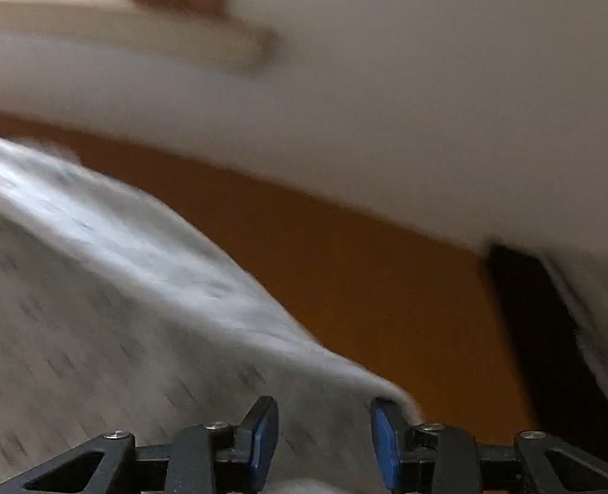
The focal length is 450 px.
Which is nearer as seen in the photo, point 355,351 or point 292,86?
point 355,351

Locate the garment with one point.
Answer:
[8, 317]

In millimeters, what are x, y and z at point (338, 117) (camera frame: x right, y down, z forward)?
(23, -88, 304)

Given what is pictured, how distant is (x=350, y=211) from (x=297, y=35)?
5.34 inches

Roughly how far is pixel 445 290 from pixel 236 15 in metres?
0.23

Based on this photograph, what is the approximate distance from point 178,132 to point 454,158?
0.651 feet

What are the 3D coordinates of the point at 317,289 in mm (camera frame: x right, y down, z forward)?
(8, 24, 261)

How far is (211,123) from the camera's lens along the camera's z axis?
0.32 metres

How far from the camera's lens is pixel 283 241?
28.8 cm

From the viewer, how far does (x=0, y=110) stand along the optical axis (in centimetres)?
32.0

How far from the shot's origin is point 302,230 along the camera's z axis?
30.5cm

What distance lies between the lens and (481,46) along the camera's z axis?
26.3 centimetres

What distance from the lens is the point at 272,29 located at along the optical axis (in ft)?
0.90

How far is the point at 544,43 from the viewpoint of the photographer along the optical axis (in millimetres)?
253

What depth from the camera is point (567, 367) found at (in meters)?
0.25

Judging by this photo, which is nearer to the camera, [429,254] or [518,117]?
[518,117]

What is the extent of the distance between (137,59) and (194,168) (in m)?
0.09
